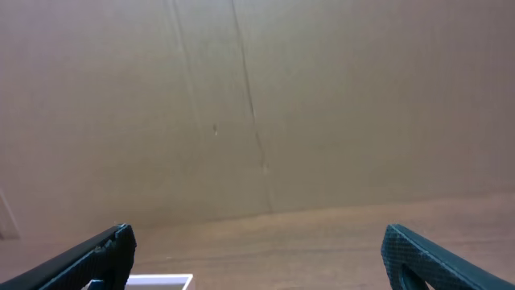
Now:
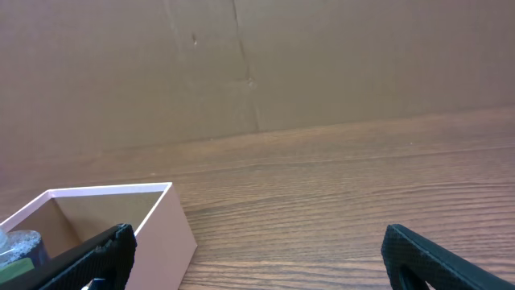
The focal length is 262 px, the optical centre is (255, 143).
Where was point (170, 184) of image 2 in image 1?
[191, 276]
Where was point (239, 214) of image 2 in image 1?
out of view
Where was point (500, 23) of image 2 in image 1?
[488, 118]
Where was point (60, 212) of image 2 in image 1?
out of view
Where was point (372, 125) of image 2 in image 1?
[384, 208]
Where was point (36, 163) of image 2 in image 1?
[55, 240]
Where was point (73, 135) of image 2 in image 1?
[95, 213]
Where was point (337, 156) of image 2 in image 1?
[351, 243]
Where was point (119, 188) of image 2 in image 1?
[142, 278]
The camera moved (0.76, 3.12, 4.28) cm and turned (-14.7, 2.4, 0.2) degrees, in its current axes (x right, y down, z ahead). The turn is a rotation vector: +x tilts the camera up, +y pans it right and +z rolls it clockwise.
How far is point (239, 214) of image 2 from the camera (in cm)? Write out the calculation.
Match in image 1: out of view, so can't triangulate
Estimated depth: about 39.1 cm
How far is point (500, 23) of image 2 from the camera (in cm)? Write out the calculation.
Match in image 1: (488, 118)
Lens distortion: small
With the camera's turn undone = (488, 118) rotated by (14.7, -2.4, -0.2) degrees = (482, 48)
Disparity in y = 48 - 23 = 25 px
Pixels from centre = 48 - 143 = -95 px
Depth = (focal length * move down - pixels from centre * move ahead) / disparity = (262 * 3.12 - (-95) * 4.28) / 25 = (817.44 - (-406.6)) / 25 = 1224.04 / 25 = 49.0 cm
